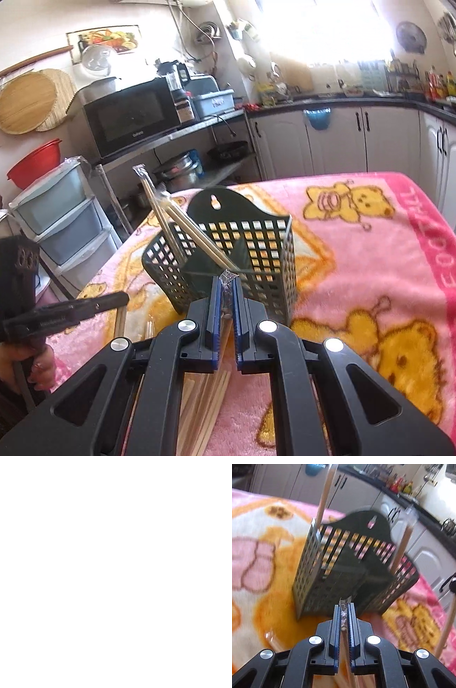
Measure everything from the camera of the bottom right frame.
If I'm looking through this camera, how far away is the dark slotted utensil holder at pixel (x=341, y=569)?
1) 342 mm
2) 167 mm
2) 167 mm
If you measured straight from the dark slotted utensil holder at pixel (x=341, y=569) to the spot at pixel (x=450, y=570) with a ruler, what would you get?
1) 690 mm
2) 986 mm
1) 690 mm
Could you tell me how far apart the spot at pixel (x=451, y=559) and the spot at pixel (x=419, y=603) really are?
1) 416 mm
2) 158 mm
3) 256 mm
1) 416 mm
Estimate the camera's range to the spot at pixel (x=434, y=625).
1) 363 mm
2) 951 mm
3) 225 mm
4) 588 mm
1) 363 mm
